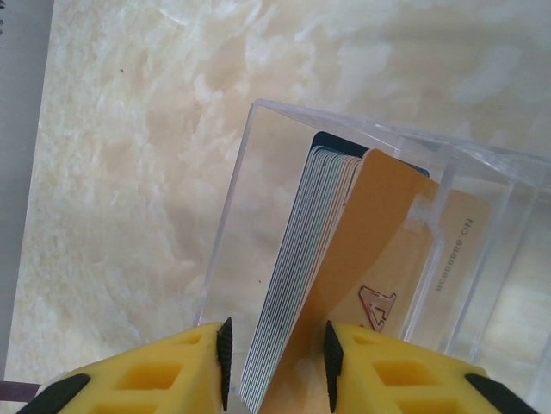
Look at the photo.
the orange card at (x=379, y=216) along-axis offset from fingertips = 8 mm
horizontal and vertical TCP correction for the orange card at (x=379, y=216) = 26 mm right, 34 mm up
